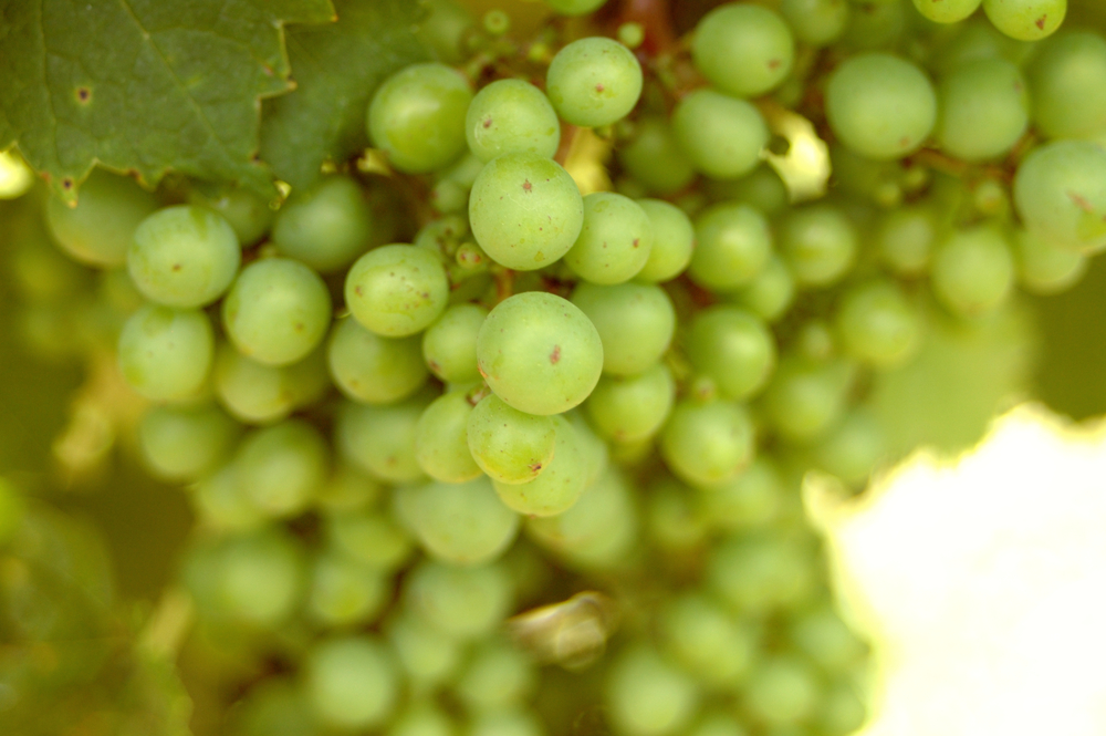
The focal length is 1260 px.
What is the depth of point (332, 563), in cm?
19.8
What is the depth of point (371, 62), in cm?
16.6
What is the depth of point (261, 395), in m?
0.170
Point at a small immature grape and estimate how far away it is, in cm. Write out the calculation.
Pixel: (594, 82)
Edge pixels: (545, 92), (640, 71)
Apparent size = sqrt((640 - 545)^2 + (92 - 71)^2) = 97 px
Actual size: about 1.2 cm
Depth = focal length * actual size / apparent size = 1260 * 1.2 / 97 = 15.6 cm
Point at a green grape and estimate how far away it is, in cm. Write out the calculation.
Pixel: (539, 353)
Edge pixels: (486, 319), (594, 386)
Apparent size = sqrt((594 - 486)^2 + (386 - 319)^2) = 127 px
Actual size: about 1.3 cm
Depth = focal length * actual size / apparent size = 1260 * 1.3 / 127 = 12.9 cm
